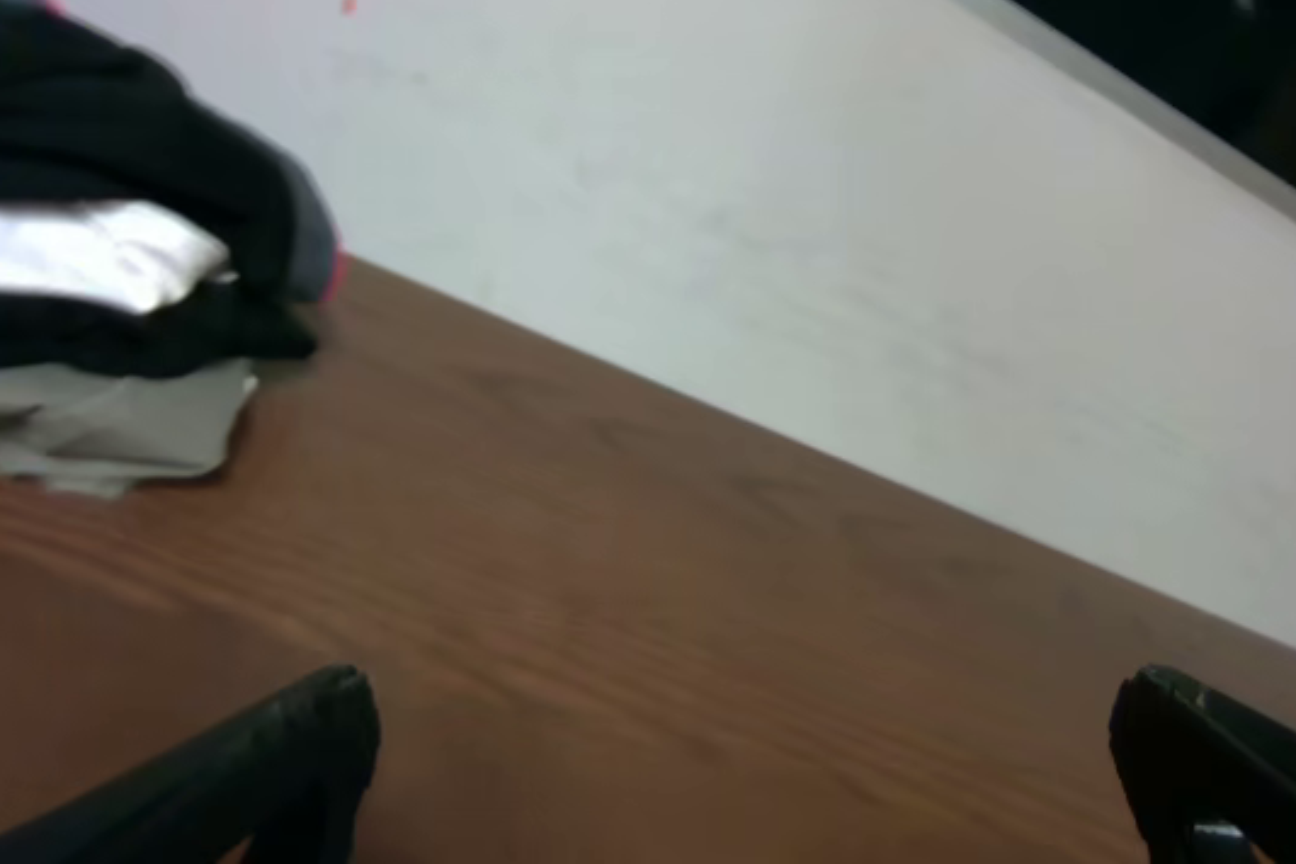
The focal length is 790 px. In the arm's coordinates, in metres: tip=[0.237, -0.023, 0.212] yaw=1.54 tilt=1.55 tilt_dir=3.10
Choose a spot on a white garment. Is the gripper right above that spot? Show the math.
White garment: at (117, 256)
Where the gripper would land: below the image
Error right in the image ≈ -0.216 m
Error up in the image ≈ 0.235 m
Image right, in the arm's axes = (cos(yaw), sin(yaw)) = (cos(1.54), sin(1.54)) = (0.031, 1.000)
Image up, in the arm's axes = (-sin(yaw), cos(yaw)) = (-1.000, 0.031)
Move = error right · image right + error up · image up = -0.216 · (0.031, 1.000) + 0.235 · (-1.000, 0.031) = (-0.242, -0.209) m
New position = tip + move = (0.237, -0.023) + (-0.242, -0.209) = (-0.005, -0.232) m
Length of the move = √((-0.242)² + (-0.209)²) = 0.320 m
Lined up (within 0.02 m)? 0.320 ≥ 0.02, so no
